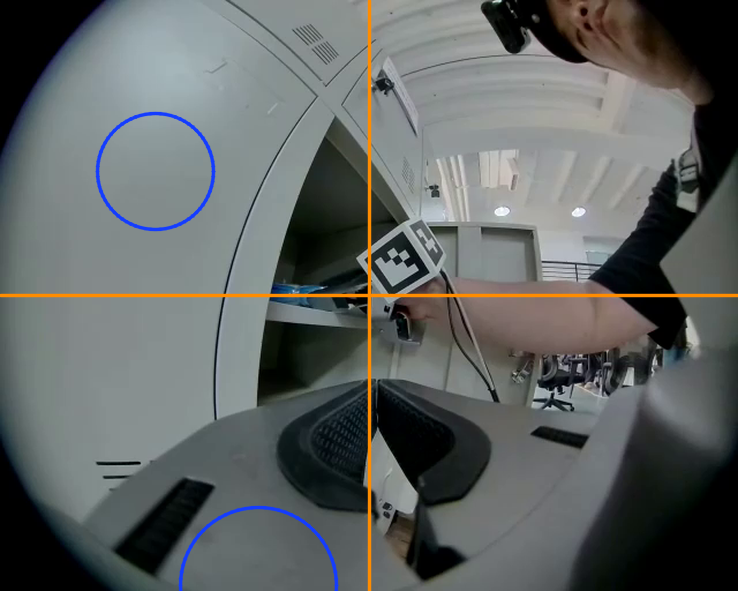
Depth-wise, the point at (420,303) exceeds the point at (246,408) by 5 inches.
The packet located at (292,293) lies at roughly 10 inches from the camera.
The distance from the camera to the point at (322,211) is 14 inches.
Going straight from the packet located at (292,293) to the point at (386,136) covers 12 inches.
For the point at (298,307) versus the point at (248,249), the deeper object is the point at (298,307).
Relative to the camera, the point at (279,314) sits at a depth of 7 inches.
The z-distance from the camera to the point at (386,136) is 10 inches.
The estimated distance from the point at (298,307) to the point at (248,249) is 4 inches.
